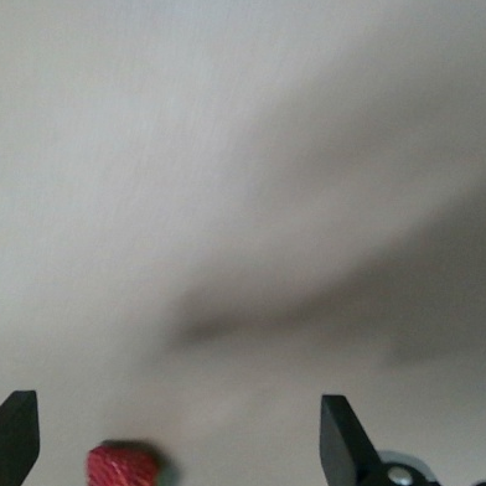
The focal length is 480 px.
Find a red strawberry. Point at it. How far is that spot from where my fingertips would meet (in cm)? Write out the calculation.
Where the fingertips would meet: at (183, 403), depth ≈ 16.4 cm
Red strawberry: at (122, 471), depth ≈ 22.0 cm
Forward = object depth − fingertip depth = 22.0 − 16.4 = 5.6 cm
Right of the fingertips ≈ -3.2 cm
Down from the fingertips ≈ 5.2 cm
Total distance = √(forward² + right² + down²) = √(5.6² + (-3.2)² + 5.2²) = 8.3 cm
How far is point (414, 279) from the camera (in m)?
0.180
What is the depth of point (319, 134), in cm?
17.5
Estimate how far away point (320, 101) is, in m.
0.172
